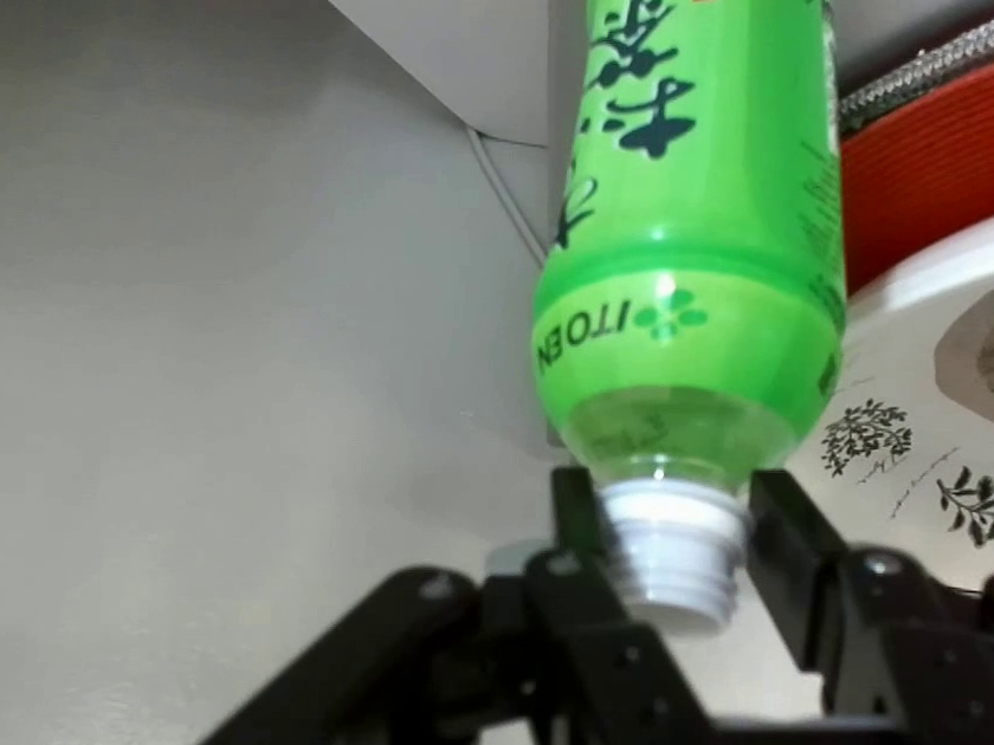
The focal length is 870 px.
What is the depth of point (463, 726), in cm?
12.0
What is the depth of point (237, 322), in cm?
71.5
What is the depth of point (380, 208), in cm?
75.4
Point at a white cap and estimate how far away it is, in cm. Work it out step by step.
Pixel: (670, 538)
Edge pixels: (672, 479), (672, 632)
Span in pixels = 632 - 479 = 153 px
Physical span ≈ 2.7 cm
Distance from the camera = focal length × physical span / span in pixels = 870 × 2.7 / 153 = 15.4 cm
